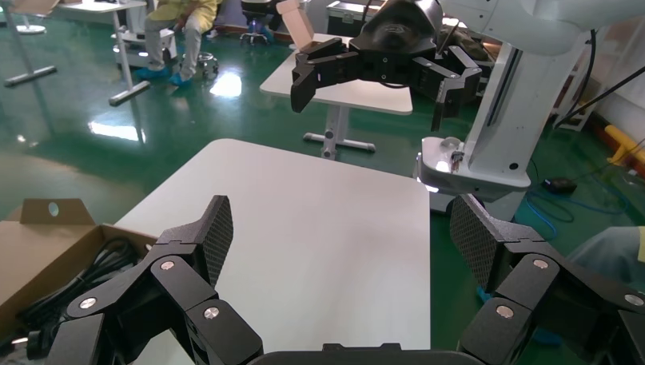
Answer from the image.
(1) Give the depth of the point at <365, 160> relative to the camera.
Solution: 8.9 feet
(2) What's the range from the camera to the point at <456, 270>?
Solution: 6.2 feet
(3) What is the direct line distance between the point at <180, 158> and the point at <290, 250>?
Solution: 6.7 feet
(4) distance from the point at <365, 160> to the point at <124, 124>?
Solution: 6.5 feet
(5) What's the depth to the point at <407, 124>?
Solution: 11.2 feet
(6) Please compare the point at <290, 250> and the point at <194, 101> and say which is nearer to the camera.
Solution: the point at <290, 250>
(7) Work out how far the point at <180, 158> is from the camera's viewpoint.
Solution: 8.0 feet
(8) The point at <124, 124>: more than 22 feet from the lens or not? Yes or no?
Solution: no
